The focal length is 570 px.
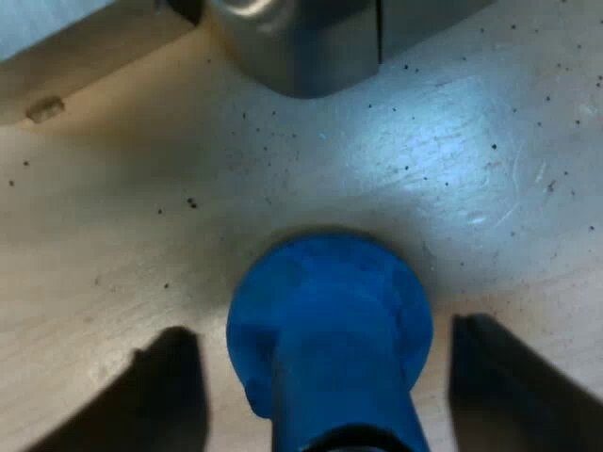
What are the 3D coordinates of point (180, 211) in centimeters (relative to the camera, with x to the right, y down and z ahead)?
(-3.1, -0.7, 13.9)

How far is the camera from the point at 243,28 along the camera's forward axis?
8.2cm

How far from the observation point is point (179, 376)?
0.322 feet

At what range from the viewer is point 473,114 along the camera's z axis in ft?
0.446

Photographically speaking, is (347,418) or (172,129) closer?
(347,418)

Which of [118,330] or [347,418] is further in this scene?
[118,330]

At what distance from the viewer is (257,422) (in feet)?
0.509

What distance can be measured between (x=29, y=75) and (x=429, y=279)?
0.326ft

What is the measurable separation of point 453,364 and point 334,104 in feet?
0.211

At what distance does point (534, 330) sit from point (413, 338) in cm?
3.8

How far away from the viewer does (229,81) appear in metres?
0.132

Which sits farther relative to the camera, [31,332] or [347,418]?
[31,332]

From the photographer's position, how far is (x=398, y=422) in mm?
96

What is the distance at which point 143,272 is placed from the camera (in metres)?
0.143

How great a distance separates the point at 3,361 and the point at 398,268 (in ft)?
0.338

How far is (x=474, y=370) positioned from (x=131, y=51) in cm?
9.1

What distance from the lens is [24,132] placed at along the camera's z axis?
5.24 inches

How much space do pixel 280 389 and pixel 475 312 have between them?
0.064 meters

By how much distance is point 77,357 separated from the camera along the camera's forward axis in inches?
5.84

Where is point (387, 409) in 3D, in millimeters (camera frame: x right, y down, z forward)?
(14, 29, 99)

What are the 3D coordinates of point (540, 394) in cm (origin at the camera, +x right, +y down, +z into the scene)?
(3.4, 2.3, 8.5)
